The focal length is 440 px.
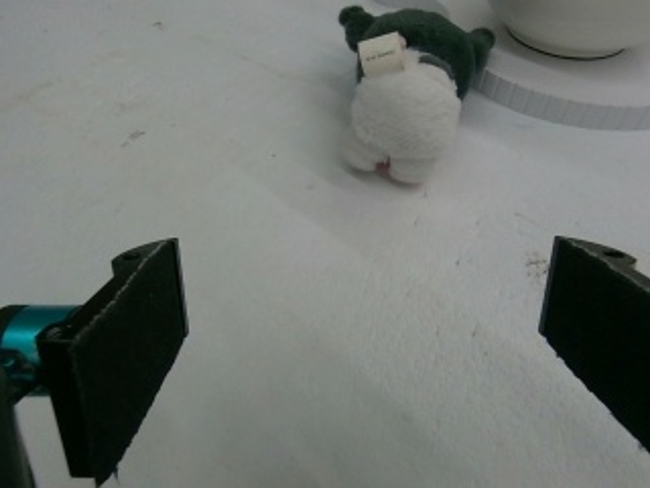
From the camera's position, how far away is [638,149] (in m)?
0.231

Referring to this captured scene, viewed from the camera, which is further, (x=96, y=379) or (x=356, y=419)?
(x=356, y=419)

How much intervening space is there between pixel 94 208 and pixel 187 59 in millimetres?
144

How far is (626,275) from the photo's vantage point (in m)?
0.080

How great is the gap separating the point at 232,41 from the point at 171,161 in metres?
0.134

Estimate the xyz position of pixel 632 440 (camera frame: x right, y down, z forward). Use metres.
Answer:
(0.095, 0.060, 0.137)

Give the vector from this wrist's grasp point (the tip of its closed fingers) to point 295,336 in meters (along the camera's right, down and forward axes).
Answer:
(-0.017, 0.027, 0.049)

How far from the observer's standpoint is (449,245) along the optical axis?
0.189 meters

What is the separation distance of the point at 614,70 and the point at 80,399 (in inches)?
12.22

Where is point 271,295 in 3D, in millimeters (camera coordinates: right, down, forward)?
(-21, 20, 174)

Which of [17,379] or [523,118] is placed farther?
[523,118]

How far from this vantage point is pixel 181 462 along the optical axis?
13.6 cm

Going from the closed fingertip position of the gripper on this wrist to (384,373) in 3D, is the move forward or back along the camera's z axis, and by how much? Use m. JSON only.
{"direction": "forward", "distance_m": 0.040}

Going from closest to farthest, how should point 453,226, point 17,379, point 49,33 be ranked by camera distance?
point 17,379 → point 453,226 → point 49,33

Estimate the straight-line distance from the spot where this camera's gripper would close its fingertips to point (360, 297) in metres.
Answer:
0.062

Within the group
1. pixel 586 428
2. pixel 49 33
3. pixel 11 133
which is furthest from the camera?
pixel 49 33

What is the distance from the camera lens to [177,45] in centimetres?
31.5

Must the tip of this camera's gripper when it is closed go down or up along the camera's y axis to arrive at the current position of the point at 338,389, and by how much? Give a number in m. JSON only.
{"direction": "down", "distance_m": 0.043}

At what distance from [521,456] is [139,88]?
0.282 meters

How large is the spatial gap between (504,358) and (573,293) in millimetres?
69

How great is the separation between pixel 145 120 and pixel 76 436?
22.6 centimetres

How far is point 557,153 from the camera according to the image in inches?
9.08

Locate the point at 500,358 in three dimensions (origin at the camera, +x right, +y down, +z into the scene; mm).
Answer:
(61, 40, 154)

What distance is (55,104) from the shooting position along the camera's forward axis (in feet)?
0.885

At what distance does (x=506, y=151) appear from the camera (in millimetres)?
232

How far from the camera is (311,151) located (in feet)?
0.765
